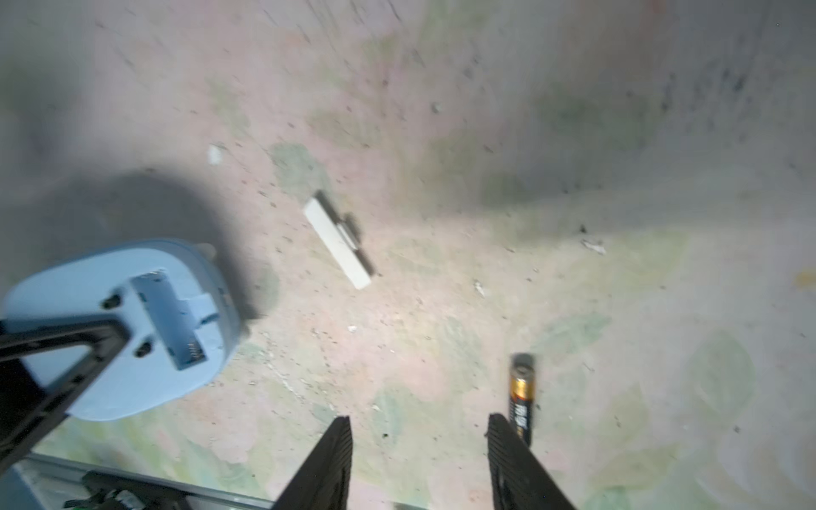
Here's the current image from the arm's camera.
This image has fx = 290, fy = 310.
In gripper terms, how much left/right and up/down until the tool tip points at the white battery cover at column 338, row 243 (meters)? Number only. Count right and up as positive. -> -0.047, 0.019
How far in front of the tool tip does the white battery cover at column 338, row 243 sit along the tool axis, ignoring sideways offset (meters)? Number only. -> 0.103
